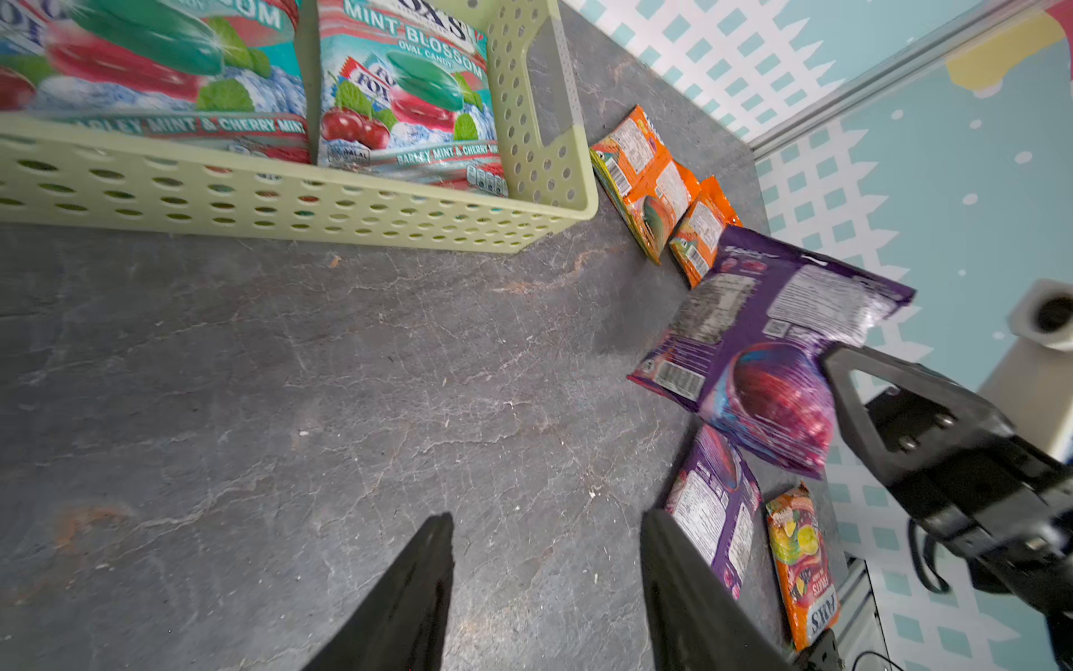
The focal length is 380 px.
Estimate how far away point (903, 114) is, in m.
0.618
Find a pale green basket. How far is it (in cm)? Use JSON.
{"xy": [277, 194], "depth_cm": 15.6}
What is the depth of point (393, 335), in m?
0.231
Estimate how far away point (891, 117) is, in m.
0.630
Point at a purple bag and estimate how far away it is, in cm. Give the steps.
Position in the image: (780, 301)
Endpoints: (722, 430), (813, 253)
Apparent size = sqrt((813 - 722)**2 + (430 - 253)**2) = 199 px
Physical size ~ 13.1 cm
Depth = focal length * physical size / apparent size = 380 * 13.1 / 199 = 25.0 cm
